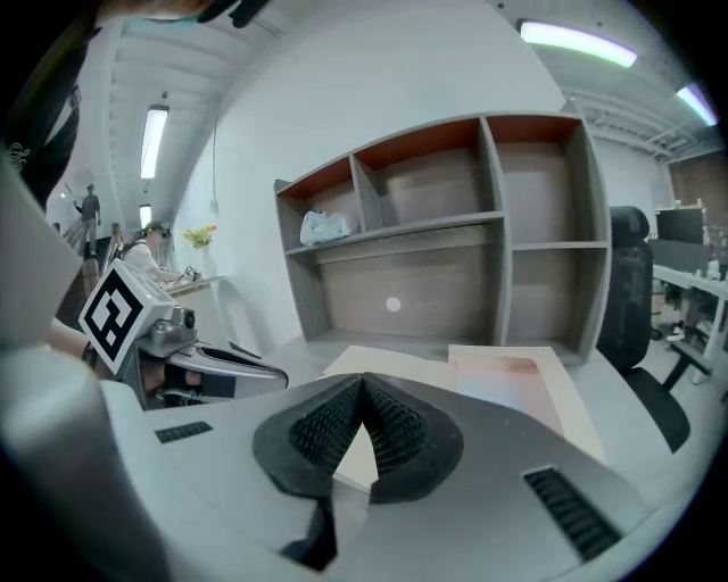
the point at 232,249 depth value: 104.0 cm.
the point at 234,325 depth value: 135.4 cm.
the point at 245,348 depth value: 137.1 cm.
